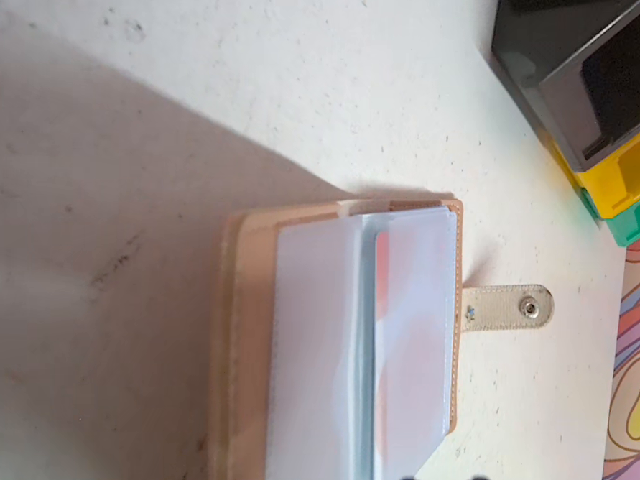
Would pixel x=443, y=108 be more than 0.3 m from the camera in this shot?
no
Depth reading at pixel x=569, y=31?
0.197 m
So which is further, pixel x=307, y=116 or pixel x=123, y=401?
pixel x=307, y=116
